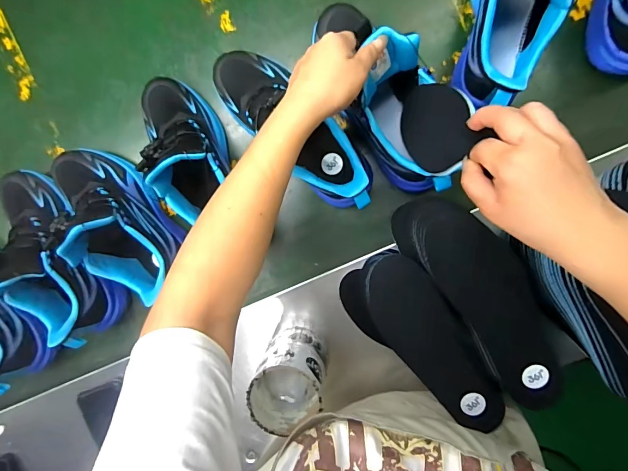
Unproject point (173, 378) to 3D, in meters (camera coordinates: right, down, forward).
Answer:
(-0.091, 0.093, 0.240)

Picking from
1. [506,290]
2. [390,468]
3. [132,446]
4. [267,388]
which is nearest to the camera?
[132,446]

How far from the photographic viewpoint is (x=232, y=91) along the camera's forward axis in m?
0.456

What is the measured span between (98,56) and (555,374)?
0.708 meters

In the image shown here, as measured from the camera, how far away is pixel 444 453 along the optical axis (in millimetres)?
255

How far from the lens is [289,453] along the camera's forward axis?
0.906 feet

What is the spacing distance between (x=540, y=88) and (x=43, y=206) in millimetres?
685

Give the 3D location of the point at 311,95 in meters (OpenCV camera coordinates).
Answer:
(-0.002, -0.116, 0.305)

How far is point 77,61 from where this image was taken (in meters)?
0.530

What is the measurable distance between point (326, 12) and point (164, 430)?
18.08 inches

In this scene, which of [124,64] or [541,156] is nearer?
[541,156]

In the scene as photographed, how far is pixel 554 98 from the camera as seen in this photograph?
1.604 feet

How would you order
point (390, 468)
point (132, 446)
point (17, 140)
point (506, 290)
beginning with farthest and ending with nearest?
point (17, 140)
point (506, 290)
point (390, 468)
point (132, 446)

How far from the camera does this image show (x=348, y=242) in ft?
1.704

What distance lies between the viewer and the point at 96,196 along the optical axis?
1.518 ft

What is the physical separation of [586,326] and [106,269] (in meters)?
0.546

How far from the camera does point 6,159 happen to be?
1.873 ft

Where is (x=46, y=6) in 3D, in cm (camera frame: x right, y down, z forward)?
(-38.2, -32.7, 52.5)

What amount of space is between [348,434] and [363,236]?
0.945 feet

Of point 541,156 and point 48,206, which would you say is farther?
point 48,206

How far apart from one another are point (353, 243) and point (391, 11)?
31.8 cm

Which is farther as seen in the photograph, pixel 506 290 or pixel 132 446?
pixel 506 290

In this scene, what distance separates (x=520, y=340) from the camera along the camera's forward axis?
400mm
